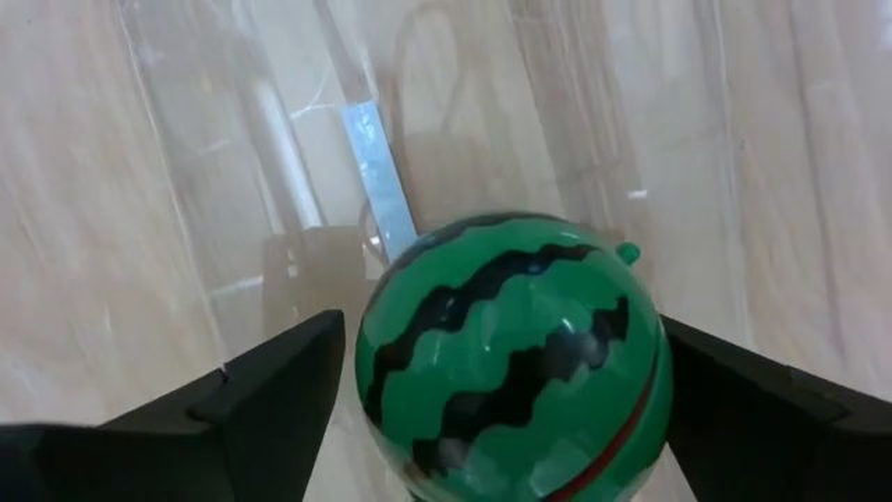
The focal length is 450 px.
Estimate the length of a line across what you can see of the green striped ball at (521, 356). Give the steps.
Actual size: about 5.7 cm
Opposite edges: (354, 356), (672, 356)
Size in the image = 672 - 354 = 318 px
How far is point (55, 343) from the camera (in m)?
0.12
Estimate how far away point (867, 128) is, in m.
0.12
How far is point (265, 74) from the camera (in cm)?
11.4
